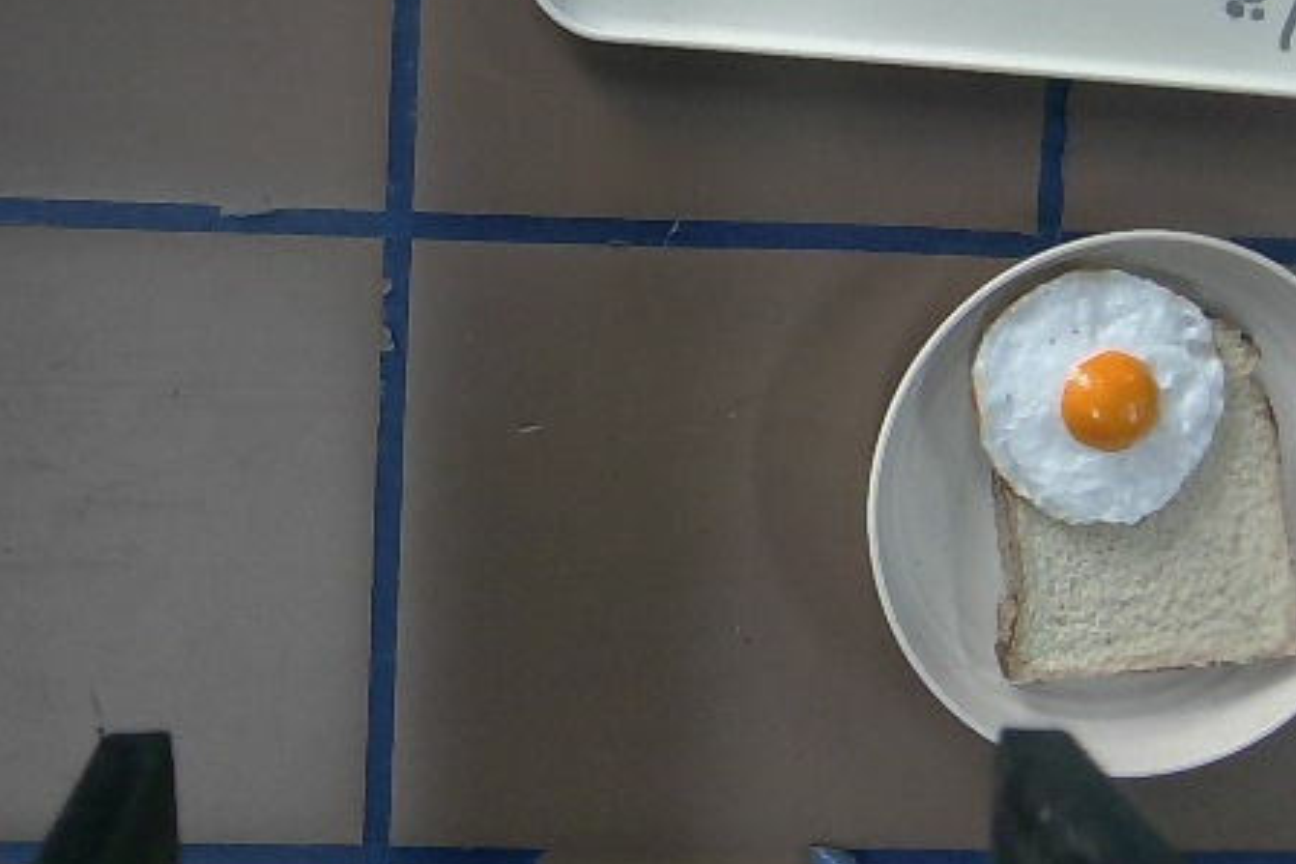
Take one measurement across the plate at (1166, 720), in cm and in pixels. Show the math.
Physical size ≈ 20.0 cm
Edge pixels: (1127, 233), (1127, 775)
Size in the image = 775 - 233 = 542 px
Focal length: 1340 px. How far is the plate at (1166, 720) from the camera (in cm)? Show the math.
Distance from the camera = focal length * physical size / size in the image = 1340 * 20.0 / 542 = 49.4 cm
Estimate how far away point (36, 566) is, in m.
0.494
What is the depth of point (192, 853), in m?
0.505
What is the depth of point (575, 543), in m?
0.501
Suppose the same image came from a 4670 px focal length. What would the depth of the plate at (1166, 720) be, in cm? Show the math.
Distance from the camera = focal length * physical size / size in the image = 4670 * 20.0 / 542 = 172.3 cm
